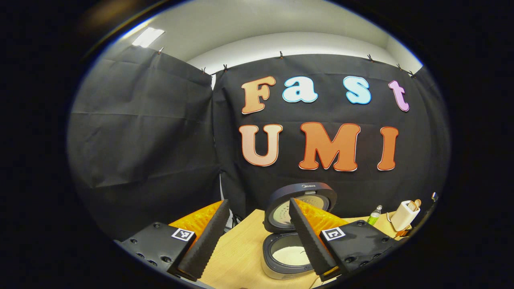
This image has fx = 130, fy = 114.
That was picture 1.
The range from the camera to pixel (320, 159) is 67.4 cm.
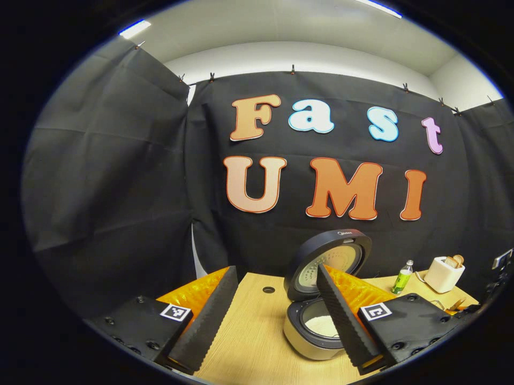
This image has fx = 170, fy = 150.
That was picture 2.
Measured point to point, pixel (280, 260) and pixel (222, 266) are 45.3 cm apart.
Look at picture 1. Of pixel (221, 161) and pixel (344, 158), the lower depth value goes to pixel (344, 158).
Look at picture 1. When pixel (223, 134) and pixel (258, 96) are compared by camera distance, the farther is pixel (223, 134).
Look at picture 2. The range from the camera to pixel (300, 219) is 78.5 cm.
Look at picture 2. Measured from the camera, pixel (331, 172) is 72.2 cm away.
